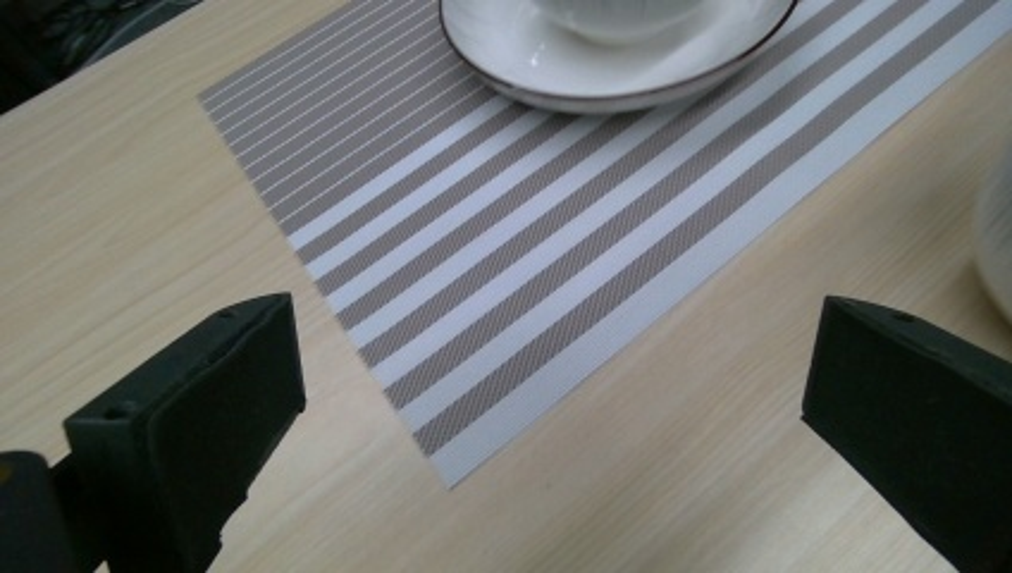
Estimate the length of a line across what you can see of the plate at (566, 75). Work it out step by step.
Actual size ~ 13.7 cm
Edges: (464, 57), (753, 57)
Apparent size = 753 - 464 = 289 px
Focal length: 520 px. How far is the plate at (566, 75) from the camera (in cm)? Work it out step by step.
Distance from the camera = focal length * actual size / apparent size = 520 * 13.7 / 289 = 24.7 cm
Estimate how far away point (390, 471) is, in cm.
19.8
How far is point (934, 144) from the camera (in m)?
0.224
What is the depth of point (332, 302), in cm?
23.8
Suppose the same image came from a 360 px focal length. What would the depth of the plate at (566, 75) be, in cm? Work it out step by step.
Distance from the camera = focal length * actual size / apparent size = 360 * 13.7 / 289 = 17.1 cm
